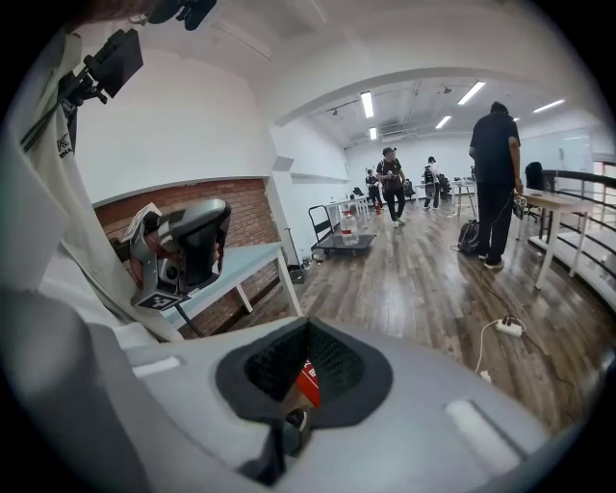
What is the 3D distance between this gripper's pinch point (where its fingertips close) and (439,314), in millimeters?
1289

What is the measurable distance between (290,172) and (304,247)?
1267 millimetres

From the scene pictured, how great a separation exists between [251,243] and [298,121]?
2963mm

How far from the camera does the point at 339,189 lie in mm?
4898

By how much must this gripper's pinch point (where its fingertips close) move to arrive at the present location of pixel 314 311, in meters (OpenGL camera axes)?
(0.049, -0.539, -1.181)

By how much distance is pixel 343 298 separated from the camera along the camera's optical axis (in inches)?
53.76

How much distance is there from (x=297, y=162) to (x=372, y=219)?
9.042 feet

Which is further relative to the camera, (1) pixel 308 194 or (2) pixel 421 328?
(1) pixel 308 194

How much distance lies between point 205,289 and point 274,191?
1.685 m

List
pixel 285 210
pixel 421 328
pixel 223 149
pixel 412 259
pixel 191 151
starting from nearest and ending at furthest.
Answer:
pixel 421 328, pixel 191 151, pixel 223 149, pixel 412 259, pixel 285 210

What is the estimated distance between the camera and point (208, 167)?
1104mm

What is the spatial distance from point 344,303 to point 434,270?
1066 millimetres

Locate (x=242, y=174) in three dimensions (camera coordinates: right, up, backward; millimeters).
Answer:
(-758, 819, -1449)

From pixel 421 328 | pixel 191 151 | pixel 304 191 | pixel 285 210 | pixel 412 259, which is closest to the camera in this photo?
pixel 421 328

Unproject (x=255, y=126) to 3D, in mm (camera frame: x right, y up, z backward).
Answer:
(-748, 1675, -1603)

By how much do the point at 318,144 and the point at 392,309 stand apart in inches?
158.74

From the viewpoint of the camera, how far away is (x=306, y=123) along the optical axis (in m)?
2.956

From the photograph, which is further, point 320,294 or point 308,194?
point 308,194

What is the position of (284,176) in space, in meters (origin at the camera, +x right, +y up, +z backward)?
(-0.373, 1.051, -2.012)

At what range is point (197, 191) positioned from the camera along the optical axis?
1.122m

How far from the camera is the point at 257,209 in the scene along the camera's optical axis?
5.849 ft

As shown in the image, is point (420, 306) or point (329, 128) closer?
point (420, 306)

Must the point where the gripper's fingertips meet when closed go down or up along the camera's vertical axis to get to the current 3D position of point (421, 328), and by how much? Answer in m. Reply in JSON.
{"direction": "down", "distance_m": 0.512}

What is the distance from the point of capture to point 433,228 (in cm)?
227.9

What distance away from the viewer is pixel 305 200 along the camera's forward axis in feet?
9.336

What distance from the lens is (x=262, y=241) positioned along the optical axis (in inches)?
71.77

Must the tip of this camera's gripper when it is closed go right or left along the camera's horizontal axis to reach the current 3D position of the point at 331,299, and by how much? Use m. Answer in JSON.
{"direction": "right", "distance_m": 0.223}
